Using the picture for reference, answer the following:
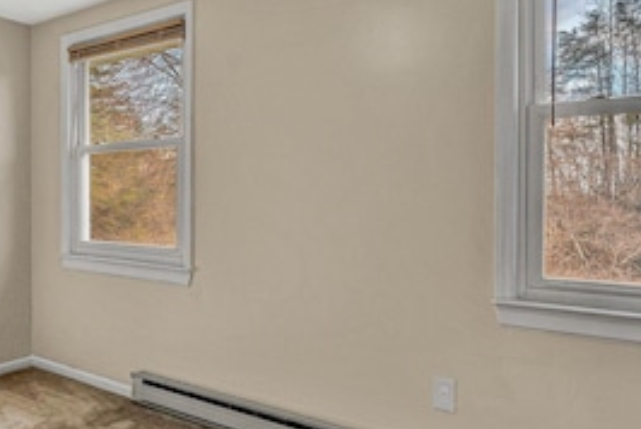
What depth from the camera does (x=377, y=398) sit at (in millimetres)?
2516

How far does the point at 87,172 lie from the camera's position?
3612 millimetres

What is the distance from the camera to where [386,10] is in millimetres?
2464

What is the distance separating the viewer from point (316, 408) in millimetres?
2661

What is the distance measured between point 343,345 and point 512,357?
68 centimetres

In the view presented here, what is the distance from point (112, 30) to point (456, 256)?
2.29m

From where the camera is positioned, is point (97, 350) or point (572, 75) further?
point (97, 350)

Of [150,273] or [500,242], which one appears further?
[150,273]

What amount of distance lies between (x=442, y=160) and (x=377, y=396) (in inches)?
38.7

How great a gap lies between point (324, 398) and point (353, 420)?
154 mm

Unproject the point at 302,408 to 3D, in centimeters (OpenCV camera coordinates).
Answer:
(-10, 86, 270)

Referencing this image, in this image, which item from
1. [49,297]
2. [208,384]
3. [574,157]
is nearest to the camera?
[574,157]

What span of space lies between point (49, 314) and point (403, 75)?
2669 millimetres

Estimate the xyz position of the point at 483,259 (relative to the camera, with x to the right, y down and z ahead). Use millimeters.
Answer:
(564, 161, 2284)

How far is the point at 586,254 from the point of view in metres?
2.19

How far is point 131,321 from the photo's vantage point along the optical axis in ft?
10.8

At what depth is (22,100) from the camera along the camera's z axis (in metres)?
3.68

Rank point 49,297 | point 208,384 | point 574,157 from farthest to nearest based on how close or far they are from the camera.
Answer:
point 49,297 > point 208,384 > point 574,157

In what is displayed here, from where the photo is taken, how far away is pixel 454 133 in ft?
7.65

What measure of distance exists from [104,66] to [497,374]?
2729 millimetres

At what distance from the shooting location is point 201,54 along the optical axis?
298cm

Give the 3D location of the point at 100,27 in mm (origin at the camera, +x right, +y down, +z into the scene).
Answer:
(-1292, -1078, 3364)
